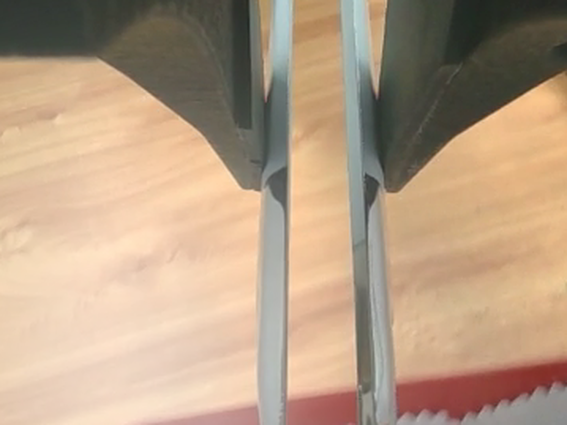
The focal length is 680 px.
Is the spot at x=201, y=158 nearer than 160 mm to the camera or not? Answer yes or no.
No
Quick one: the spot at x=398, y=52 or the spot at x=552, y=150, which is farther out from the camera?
The spot at x=552, y=150
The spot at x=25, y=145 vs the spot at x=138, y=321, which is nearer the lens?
The spot at x=138, y=321
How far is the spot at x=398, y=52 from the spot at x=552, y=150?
Around 256 mm
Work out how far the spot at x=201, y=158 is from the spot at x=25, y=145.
Around 92 mm
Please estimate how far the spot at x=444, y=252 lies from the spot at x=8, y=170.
Around 215 mm
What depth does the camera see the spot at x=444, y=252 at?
Around 298 mm
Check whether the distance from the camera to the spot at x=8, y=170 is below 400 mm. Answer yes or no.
Yes
